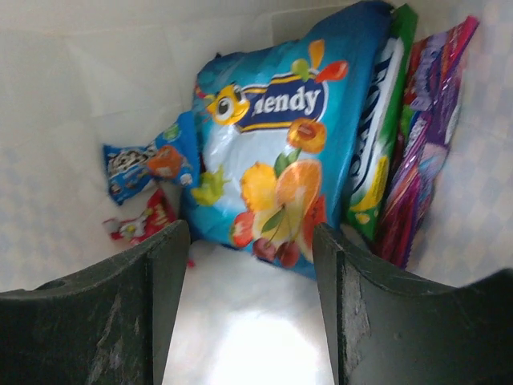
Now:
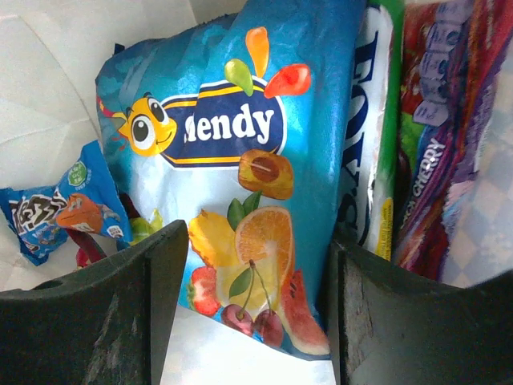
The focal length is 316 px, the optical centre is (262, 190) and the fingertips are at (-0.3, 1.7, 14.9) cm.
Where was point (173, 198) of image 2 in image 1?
[236, 154]
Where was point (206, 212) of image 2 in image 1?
[258, 163]
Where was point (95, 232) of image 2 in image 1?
[172, 177]
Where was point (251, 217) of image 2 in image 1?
[291, 168]
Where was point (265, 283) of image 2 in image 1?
[291, 220]
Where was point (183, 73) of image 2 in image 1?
[261, 70]
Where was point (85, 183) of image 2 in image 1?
[176, 138]
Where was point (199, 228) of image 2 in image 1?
[251, 178]
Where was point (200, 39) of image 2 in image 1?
[277, 49]
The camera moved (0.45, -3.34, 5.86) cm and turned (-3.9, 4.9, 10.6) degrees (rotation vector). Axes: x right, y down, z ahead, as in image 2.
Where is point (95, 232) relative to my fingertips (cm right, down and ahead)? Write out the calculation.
In image 1: (172, 177)
Lens distortion: small
With the camera's turn undone = (172, 177) rotated by (3.9, -4.9, -10.6) degrees = (139, 175)
Shift in y = 175 - 232 = -57 px
Pixels from centre = 175 - 190 = -15 px
Depth = (focal length * move down - pixels from centre * move ahead) / shift = (316 * (-3.34) - (-15) * 5.86) / (-57) = (-1055.44 - (-87.9)) / (-57) = -967.54 / (-57) = 17.0 cm
Right of the camera = (x - centre x) * depth / focal length = (95 - 262) * 17.0 / 316 = -9.0 cm
Down from the camera = (y - centre y) * depth / focal length = (232 - 190) * 17.0 / 316 = 2.3 cm
From the fingertips = (right, down, depth) - fingertips = (-9.0, 2.3, 17.0) - (-0.3, 1.7, 14.9) = (-8.7, 0.6, 2.1) cm
If I closed now, would that point be between the fingertips? no
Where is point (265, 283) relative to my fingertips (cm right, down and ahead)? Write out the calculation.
In image 1: (291, 220)
Lens distortion: small
With the camera's turn undone = (291, 220) rotated by (3.9, -4.9, -10.6) degrees = (267, 195)
Shift in y = 195 - 283 = -88 px
Pixels from centre = 195 - 190 = 5 px
Depth = (focal length * move down - pixels from centre * move ahead) / shift = (316 * (-3.34) - 5 * 5.86) / (-88) = (-1055.44 - 29.3) / (-88) = -1084.74 / (-88) = 12.3 cm
Right of the camera = (x - centre x) * depth / focal length = (265 - 262) * 12.3 / 316 = 0.1 cm
Down from the camera = (y - centre y) * depth / focal length = (283 - 190) * 12.3 / 316 = 3.6 cm
From the fingertips = (right, down, depth) - fingertips = (0.1, 3.6, 12.3) - (-0.3, 1.7, 14.9) = (0.4, 1.9, -2.6) cm
If I closed now, would that point be between the fingertips? maybe
